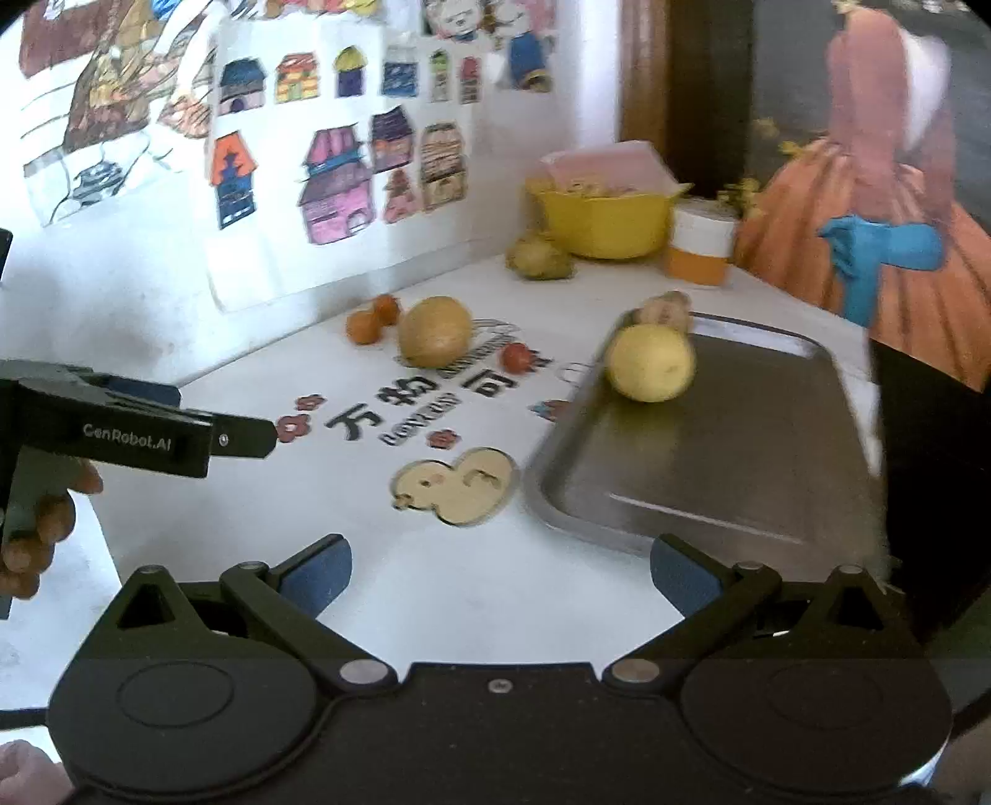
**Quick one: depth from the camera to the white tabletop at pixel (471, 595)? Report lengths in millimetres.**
197 millimetres

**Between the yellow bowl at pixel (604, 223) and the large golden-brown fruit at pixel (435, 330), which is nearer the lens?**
the large golden-brown fruit

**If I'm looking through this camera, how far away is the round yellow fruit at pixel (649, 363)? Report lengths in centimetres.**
27.8 centimetres

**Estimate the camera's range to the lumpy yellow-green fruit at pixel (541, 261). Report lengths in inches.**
19.4 inches

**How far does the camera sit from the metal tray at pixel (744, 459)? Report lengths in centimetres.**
26.4 centimetres

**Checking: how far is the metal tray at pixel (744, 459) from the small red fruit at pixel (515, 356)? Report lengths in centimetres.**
17.9 centimetres

